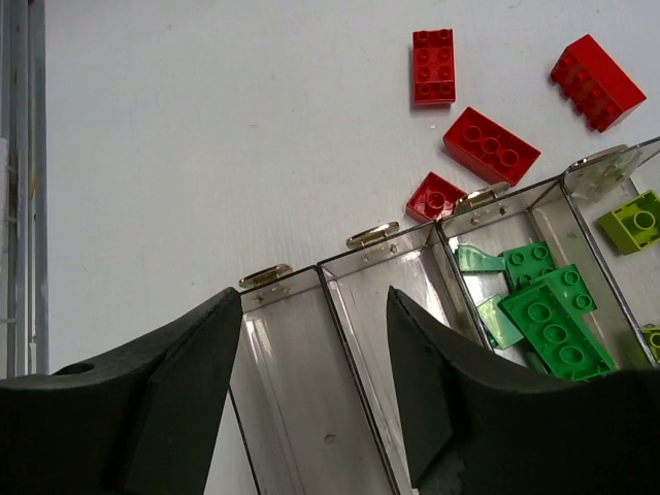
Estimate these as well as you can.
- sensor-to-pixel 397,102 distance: 34 cm
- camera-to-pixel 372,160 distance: 33 cm
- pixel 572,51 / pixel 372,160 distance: 16 cm
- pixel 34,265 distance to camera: 36 cm
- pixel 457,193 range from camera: 29 cm
